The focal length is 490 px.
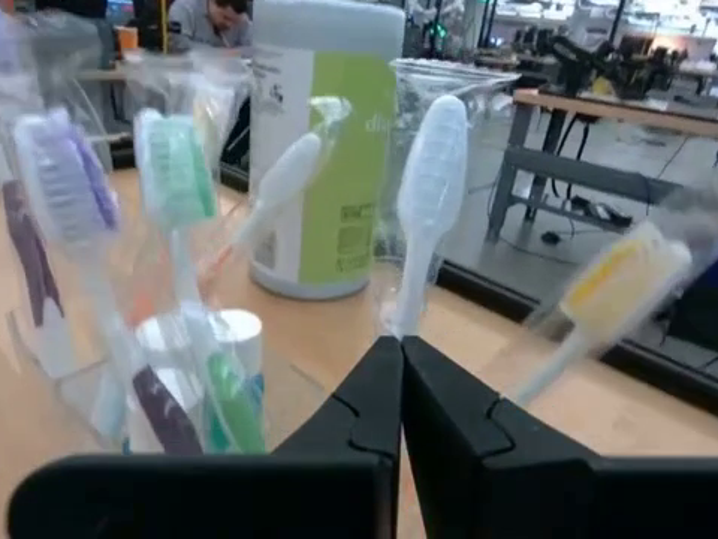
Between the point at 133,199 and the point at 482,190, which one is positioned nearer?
the point at 133,199

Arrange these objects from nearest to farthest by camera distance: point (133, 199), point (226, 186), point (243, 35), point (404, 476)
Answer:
point (404, 476) < point (133, 199) < point (226, 186) < point (243, 35)

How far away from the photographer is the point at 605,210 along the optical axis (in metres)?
2.719

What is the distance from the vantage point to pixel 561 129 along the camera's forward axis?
2.914 m

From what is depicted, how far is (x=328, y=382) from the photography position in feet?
0.994

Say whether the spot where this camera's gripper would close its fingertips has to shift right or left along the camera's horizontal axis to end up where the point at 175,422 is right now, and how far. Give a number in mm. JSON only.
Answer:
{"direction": "left", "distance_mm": 60}

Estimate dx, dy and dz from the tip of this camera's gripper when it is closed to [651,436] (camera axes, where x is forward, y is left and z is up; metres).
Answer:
(0.181, -0.167, -0.081)

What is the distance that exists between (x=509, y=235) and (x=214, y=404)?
9.624 ft

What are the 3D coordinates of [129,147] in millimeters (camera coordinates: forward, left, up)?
(663, 319, 169)

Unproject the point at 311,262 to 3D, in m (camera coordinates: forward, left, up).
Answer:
(0.368, 0.036, 0.005)

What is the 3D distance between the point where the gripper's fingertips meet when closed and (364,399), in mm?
37

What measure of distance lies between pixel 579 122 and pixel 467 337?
10.669 feet

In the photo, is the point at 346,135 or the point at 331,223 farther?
the point at 331,223

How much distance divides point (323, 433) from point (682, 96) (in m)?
3.150

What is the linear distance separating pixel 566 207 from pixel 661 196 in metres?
0.689

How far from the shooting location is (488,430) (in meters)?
0.064

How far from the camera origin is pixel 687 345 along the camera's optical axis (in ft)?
6.851

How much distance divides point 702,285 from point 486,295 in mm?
2126

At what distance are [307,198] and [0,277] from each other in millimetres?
247

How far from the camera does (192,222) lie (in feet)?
0.406

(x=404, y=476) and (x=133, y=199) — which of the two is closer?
(x=404, y=476)

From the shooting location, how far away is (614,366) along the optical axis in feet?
1.148

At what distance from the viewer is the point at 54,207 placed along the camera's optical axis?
10.5cm

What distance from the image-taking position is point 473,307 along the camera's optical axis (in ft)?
1.335

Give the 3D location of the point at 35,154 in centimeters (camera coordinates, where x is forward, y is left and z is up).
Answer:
(10.3, 7.0, 2.5)

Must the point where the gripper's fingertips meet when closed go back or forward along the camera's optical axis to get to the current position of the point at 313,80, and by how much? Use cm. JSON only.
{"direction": "forward", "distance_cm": 20.0}

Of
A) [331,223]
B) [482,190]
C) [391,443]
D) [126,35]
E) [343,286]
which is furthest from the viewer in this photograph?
[482,190]
